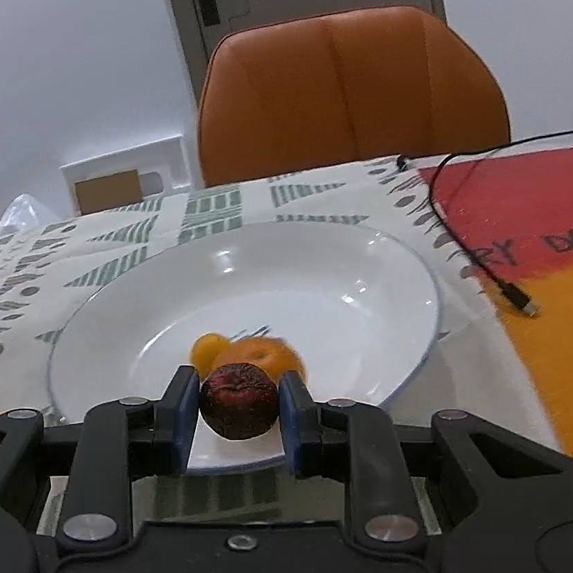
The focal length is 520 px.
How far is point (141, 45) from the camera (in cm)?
159.5
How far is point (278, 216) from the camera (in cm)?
44.4
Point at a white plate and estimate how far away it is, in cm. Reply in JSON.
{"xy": [344, 294], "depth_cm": 29.9}
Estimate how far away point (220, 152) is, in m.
0.71
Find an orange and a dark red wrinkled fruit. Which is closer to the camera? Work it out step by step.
Orange: at (271, 353), depth ≈ 22.5 cm
Dark red wrinkled fruit: at (236, 393), depth ≈ 12.0 cm
Comparison: 12.0 < 22.5
Closer: dark red wrinkled fruit
